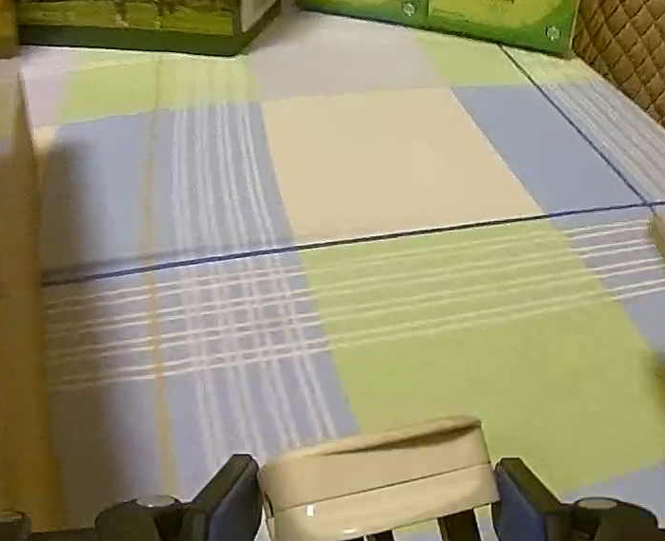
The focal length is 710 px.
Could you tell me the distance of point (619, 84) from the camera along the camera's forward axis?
0.82 m

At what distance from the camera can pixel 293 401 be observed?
0.29 m

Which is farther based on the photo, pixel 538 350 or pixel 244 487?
pixel 538 350

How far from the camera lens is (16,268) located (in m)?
0.26

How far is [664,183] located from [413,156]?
0.17m

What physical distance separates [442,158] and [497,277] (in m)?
0.12

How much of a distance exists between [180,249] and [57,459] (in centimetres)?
14.1

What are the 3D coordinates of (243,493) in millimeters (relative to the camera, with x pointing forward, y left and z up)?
(125, 17, -40)

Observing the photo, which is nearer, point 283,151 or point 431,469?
point 431,469

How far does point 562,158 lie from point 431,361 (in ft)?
0.71

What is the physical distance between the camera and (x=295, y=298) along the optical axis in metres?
0.34

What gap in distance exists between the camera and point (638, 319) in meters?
0.33

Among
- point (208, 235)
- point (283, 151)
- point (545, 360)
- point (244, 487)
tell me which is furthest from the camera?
point (283, 151)

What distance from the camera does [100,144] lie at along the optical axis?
0.45 metres

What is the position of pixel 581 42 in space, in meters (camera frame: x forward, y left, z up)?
(0.765, -0.287, 0.269)

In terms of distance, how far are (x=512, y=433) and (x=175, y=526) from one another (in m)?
0.20

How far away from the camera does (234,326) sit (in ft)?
1.06

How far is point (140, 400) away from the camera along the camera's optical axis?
287mm

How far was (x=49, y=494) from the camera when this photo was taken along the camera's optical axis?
222 millimetres

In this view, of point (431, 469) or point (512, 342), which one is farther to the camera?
point (512, 342)

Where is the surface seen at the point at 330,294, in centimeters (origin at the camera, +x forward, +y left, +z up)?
(34.2, 0.1, -1.1)

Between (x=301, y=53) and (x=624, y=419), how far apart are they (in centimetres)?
41.0

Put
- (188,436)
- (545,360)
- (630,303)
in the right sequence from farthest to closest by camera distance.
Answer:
1. (630,303)
2. (545,360)
3. (188,436)
